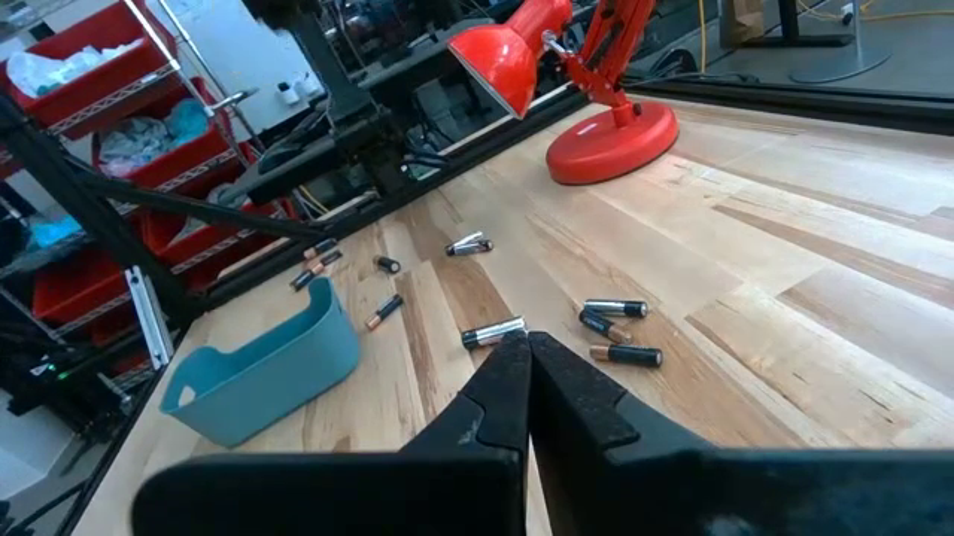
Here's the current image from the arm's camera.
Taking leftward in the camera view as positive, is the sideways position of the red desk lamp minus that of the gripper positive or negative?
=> Negative.
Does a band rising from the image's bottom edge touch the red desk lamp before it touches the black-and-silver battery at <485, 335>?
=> No.
